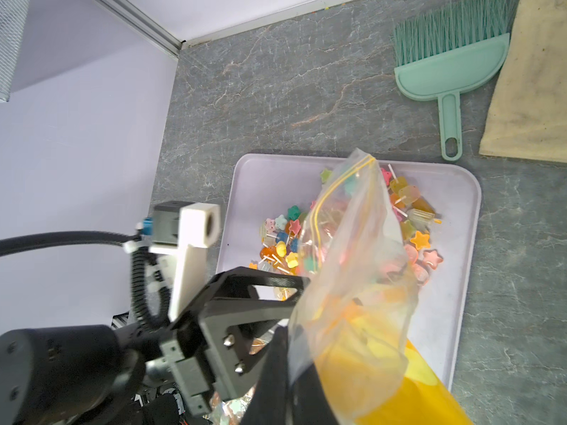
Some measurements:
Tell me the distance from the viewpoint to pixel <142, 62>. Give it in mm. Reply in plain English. The distance from the camera to pixel <142, 62> comes out to 596 mm.
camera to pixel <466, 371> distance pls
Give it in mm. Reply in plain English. The camera is separated from pixel <466, 371> by 268 mm.
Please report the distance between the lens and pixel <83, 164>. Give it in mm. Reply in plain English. The distance between the lens and pixel <83, 164> is 545 mm.
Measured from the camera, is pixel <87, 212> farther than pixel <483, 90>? yes
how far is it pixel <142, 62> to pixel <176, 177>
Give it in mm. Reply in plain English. The actual distance between pixel <142, 62> and pixel <176, 177> is close to 291 mm.
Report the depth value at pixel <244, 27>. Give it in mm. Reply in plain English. The estimated depth of pixel <244, 27> from the camera is 503 mm.
